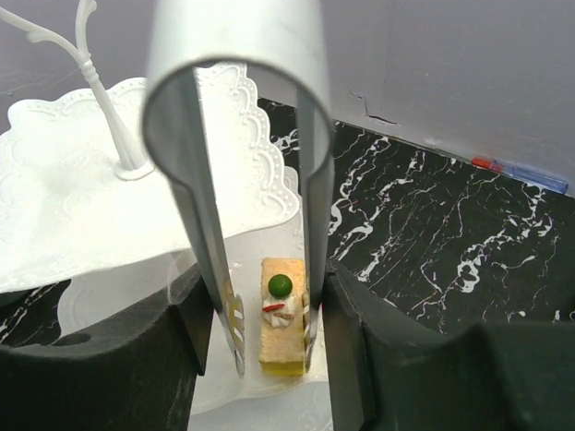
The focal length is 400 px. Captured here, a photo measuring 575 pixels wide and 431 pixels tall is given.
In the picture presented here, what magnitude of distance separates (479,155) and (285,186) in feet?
1.568

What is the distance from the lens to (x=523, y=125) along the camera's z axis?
50.8 centimetres

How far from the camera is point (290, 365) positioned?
224mm

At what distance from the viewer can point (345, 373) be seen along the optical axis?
9.5cm

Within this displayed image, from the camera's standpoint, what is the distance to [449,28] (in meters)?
0.492

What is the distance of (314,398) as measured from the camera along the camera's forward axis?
354 millimetres

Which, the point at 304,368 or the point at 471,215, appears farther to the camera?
the point at 471,215

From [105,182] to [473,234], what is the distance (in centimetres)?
41.4

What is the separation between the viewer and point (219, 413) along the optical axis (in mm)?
361

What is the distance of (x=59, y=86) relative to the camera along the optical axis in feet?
1.997

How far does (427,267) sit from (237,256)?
0.786 feet

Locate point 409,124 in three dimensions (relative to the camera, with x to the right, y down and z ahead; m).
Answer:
(0.186, -0.139, 0.610)

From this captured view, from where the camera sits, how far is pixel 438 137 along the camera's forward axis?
59.0 cm

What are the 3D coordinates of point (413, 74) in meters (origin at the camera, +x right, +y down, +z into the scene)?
(0.176, -0.197, 0.558)

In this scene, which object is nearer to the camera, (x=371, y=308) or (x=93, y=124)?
(x=371, y=308)

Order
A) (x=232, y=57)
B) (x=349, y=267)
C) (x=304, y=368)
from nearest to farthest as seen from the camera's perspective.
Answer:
(x=232, y=57)
(x=304, y=368)
(x=349, y=267)

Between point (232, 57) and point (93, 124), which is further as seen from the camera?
point (93, 124)

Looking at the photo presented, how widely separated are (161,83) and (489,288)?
1.444 feet

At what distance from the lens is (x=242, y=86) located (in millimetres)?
236

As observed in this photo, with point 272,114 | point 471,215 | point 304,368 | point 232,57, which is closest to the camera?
point 232,57

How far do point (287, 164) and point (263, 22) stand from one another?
527 mm

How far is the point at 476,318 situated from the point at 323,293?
33.6 cm

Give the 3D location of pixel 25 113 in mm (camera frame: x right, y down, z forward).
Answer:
(-156, -61, 238)
